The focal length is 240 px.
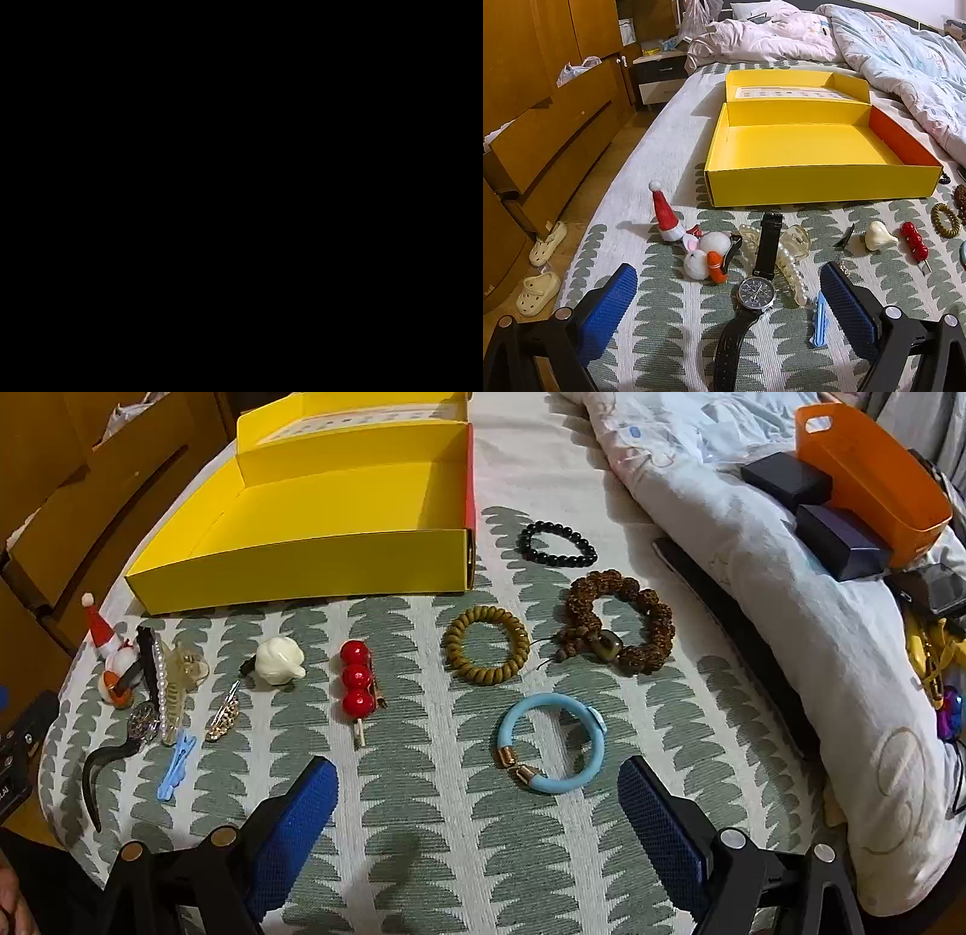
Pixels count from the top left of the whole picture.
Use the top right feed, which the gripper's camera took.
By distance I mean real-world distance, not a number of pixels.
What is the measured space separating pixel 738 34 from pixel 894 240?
100.4cm

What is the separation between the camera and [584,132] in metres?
0.950

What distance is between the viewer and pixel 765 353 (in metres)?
0.165

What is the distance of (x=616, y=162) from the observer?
1.217m

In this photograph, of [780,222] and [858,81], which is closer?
[780,222]

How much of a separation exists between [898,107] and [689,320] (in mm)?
725

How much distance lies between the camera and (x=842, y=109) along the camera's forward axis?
0.434m

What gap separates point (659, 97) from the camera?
1596 millimetres

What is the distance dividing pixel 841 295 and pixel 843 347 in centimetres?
13.4

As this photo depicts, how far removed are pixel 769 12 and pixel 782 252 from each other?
1409 millimetres

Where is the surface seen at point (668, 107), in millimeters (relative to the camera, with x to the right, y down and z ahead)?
(-161, -256, 632)

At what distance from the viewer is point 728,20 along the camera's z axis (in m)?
0.874

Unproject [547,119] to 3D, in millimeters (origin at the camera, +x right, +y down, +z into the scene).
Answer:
(-654, -286, 658)

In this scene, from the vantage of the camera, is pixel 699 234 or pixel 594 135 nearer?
pixel 699 234

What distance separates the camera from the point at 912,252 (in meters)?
0.214

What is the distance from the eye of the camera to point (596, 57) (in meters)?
0.981

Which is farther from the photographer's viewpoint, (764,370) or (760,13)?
(760,13)

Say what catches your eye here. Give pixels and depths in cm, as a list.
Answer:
- pearl clip [789, 271]: 21.2 cm
- open yellow box [822, 187]: 26.4 cm
- white plush toy [704, 256]: 22.4 cm
- black wristwatch [756, 294]: 21.2 cm
- blue clip [819, 318]: 18.2 cm
